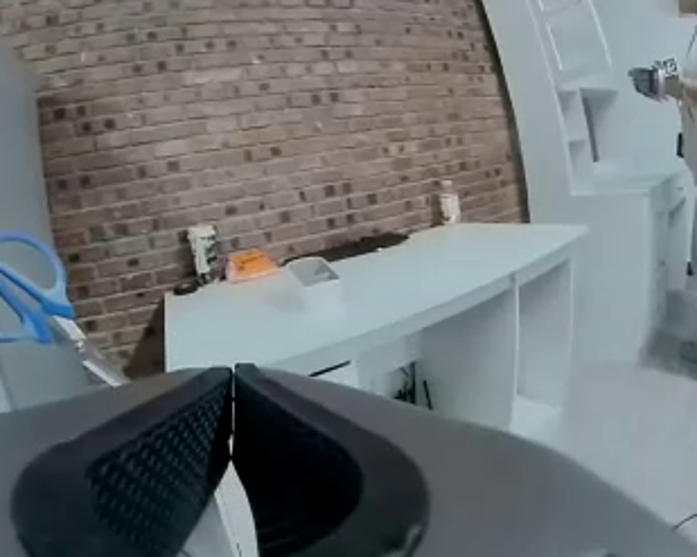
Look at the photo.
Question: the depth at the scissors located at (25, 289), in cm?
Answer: Around 15.6 centimeters

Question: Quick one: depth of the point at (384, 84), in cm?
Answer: Around 128.3 centimeters

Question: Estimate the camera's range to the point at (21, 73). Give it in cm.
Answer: Around 49.2 centimeters

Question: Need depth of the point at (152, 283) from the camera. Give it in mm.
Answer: Around 972 millimeters

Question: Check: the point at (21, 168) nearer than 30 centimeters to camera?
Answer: No

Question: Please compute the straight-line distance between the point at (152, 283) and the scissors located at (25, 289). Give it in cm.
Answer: Around 91.5 centimeters

